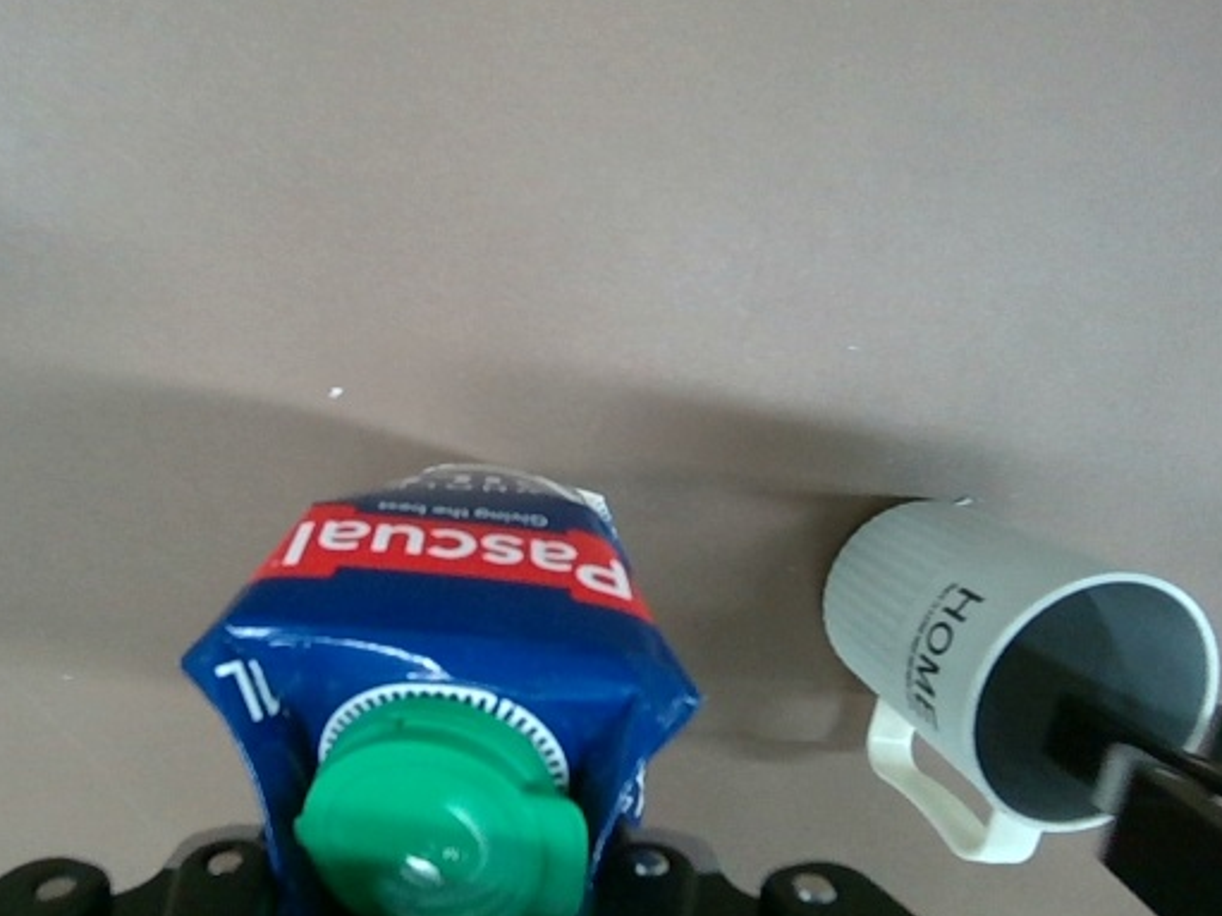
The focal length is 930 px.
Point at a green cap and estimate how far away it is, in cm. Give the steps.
Location: (441, 833)
Endpoints: (324, 766), (583, 895)
Span in pixels = √((583 - 324)² + (895 - 766)²) = 289 px
Real span ≈ 3.4 cm
Distance = focal length · real span / span in pixels = 930 · 3.4 / 289 = 10.9 cm
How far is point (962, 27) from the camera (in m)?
0.314
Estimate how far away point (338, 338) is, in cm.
30.8
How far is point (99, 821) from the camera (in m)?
0.333
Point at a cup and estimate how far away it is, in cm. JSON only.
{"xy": [972, 620], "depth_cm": 26.8}
